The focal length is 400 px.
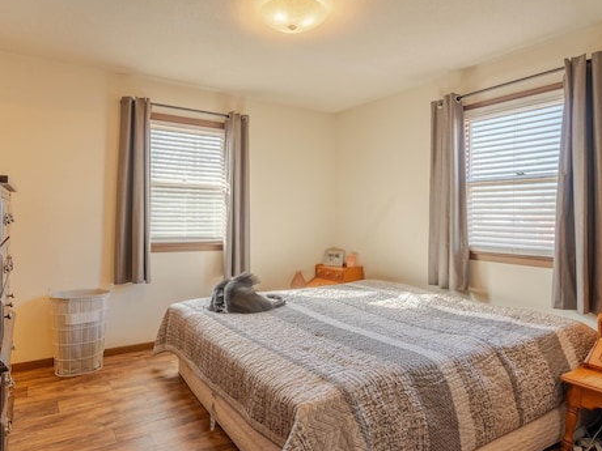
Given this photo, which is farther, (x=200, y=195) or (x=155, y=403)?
(x=200, y=195)

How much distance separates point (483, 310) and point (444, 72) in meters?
2.04

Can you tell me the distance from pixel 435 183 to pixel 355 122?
1.41 m

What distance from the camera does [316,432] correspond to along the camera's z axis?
140 cm

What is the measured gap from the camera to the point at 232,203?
3.89 metres

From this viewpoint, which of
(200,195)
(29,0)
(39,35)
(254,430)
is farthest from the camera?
(200,195)

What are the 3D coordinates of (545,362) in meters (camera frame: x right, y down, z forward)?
(1.26, 0.72, 2.13)

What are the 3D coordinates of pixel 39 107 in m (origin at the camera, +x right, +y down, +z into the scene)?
(-2.10, -0.94, 3.07)

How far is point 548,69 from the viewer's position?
9.81 ft

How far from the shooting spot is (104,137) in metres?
3.36

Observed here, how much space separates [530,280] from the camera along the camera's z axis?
10.1 feet

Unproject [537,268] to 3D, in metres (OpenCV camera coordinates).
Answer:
(1.74, 0.33, 3.06)

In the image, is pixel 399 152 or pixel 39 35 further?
pixel 399 152

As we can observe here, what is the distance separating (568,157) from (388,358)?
2.00 meters

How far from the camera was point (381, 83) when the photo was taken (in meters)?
3.81

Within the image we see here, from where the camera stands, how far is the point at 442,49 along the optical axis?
3078 mm

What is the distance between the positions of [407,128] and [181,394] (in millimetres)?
3121

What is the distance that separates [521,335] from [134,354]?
300cm

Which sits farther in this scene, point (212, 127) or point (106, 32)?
point (212, 127)

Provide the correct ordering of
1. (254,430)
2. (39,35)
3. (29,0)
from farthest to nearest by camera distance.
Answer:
(39,35) → (29,0) → (254,430)

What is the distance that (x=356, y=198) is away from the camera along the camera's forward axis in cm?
456

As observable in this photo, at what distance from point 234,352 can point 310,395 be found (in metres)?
0.63

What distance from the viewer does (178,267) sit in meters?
3.75
